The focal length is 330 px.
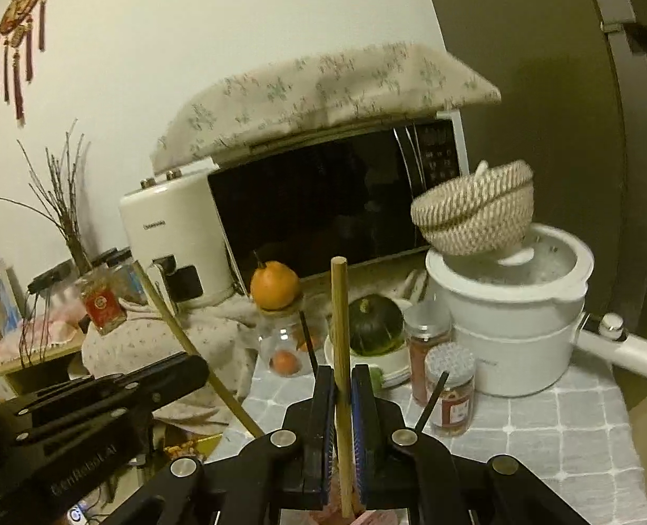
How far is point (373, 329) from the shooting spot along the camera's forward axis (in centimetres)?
45.7

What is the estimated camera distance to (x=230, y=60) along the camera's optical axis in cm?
72.0

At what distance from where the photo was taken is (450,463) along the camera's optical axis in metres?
0.06

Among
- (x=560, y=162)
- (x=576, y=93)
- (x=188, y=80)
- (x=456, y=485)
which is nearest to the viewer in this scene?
(x=456, y=485)

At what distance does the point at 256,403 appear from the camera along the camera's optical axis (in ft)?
1.60

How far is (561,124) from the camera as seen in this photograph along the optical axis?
42.6 centimetres

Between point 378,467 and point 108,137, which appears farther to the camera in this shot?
point 108,137

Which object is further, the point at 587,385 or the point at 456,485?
the point at 587,385

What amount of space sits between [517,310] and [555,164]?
15.03 inches

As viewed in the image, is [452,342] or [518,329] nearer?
[518,329]

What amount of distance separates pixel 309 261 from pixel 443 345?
1.003ft

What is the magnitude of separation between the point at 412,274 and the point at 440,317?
0.30 metres

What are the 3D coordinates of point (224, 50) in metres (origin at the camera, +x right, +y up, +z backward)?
(-0.271, 0.575, -0.708)

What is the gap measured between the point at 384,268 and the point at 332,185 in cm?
20.8

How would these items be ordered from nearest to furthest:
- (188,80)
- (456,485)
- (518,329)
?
(456,485) < (518,329) < (188,80)

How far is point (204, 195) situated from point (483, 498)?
0.67 meters

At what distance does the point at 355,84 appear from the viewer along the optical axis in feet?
1.54

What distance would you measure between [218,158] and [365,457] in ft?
1.72

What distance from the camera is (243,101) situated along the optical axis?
462mm

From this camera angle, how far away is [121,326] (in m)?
0.68

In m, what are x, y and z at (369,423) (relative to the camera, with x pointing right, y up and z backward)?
(0.012, -0.044, -0.081)

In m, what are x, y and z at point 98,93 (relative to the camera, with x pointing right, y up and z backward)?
(-0.668, 0.517, -0.692)

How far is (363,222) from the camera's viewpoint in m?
0.56
